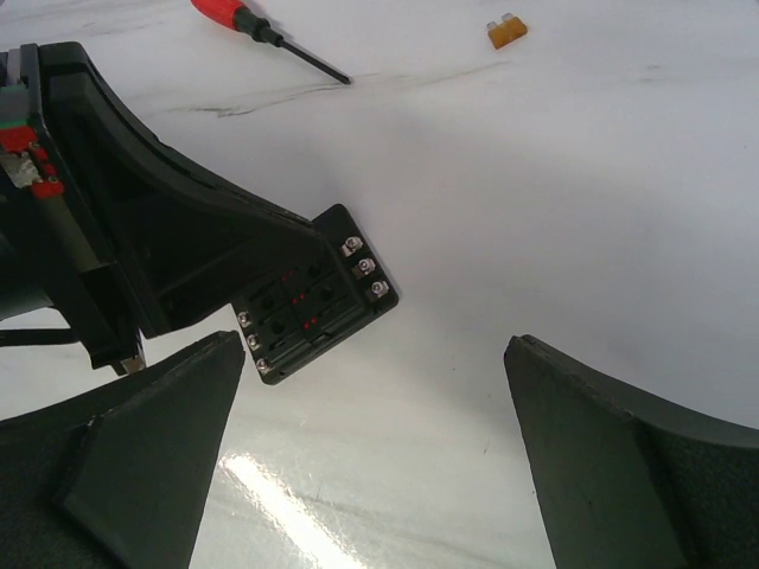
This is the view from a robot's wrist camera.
Query: In which lateral direction, left or right, does the yellow fuse sit relative to the gripper?
Result: right
Query: how far forward must the claw go to be level with the yellow fuse
Result: 19.6 centimetres
